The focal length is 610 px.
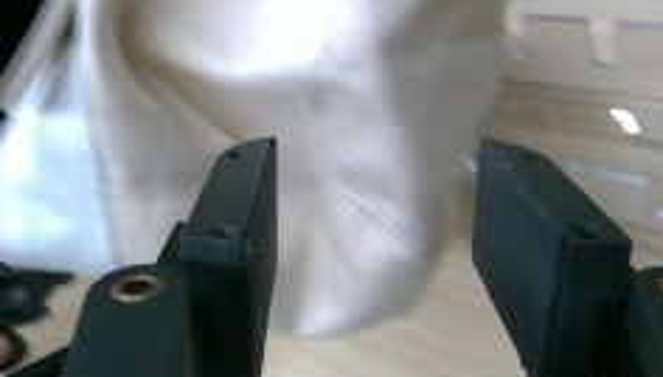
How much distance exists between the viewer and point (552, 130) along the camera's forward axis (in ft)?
1.033

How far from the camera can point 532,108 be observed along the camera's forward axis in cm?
32.3

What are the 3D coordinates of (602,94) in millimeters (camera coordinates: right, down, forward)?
(137, -48, 306)

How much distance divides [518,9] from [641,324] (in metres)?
0.309

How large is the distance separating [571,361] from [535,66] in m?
0.278

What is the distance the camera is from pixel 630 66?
0.303 metres

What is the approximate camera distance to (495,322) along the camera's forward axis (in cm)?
30.4

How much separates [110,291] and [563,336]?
0.055m

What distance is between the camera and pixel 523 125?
0.323 metres

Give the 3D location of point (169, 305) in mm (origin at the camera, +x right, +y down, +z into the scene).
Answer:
(-17, 12, 66)

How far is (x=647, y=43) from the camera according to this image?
0.302 m

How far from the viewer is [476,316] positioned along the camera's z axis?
0.310 meters

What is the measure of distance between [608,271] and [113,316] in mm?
57

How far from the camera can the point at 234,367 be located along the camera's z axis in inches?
3.03

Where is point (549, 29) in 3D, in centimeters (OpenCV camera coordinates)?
(12.0, -8.7, 33.1)

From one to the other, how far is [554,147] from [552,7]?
0.084 metres

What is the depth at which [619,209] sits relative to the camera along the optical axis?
287 millimetres

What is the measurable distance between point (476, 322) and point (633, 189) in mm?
98
